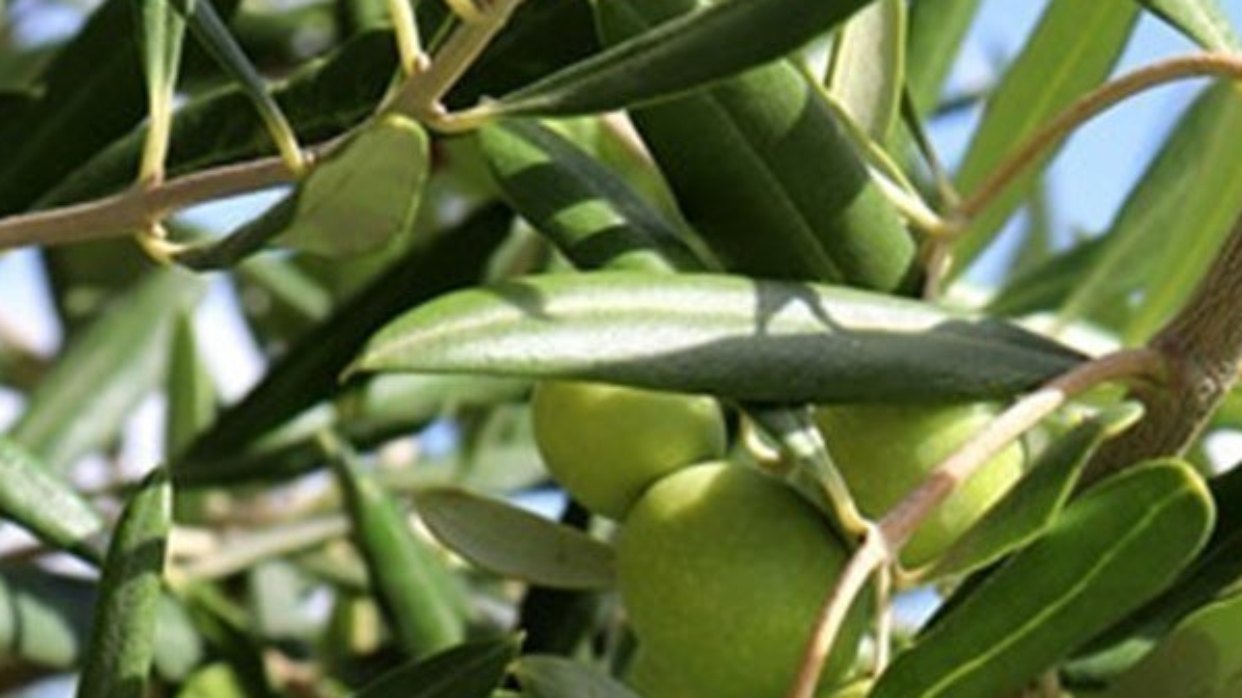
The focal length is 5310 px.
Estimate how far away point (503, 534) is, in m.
0.458
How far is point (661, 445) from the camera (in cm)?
42.9
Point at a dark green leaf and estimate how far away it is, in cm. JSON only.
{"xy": [721, 339], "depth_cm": 41.1}
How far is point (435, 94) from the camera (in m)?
0.418
